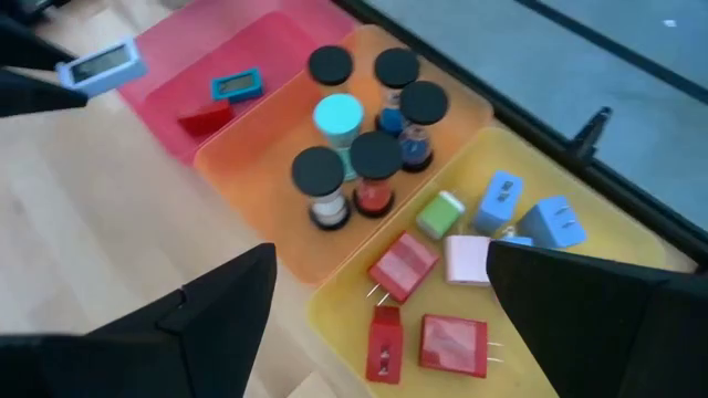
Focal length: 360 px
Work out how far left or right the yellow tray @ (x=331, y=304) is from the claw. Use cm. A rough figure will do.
It comes to 3 cm left.

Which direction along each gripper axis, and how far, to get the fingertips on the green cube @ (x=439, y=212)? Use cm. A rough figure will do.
Go 7 cm right, 8 cm down and 23 cm forward.

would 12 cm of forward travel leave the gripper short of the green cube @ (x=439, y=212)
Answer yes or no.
yes

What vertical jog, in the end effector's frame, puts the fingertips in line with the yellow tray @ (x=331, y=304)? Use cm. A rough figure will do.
It's 17 cm down.

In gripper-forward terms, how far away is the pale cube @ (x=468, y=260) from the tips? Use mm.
200 mm more.

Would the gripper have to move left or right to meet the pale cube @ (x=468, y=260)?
Hmm, right.

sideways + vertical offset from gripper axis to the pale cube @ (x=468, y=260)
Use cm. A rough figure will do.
In the end effector's frame, pointing the fingers straight at the pale cube @ (x=468, y=260) calls for a shift of 10 cm right and 12 cm down.

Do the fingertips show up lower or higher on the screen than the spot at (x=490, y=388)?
In the picture, the fingertips appear higher than the spot at (x=490, y=388).

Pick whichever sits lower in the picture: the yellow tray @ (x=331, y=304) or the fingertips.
In the picture, the yellow tray @ (x=331, y=304) appears lower than the fingertips.

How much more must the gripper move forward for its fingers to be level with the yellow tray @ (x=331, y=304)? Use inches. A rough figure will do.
Close to 8 in.

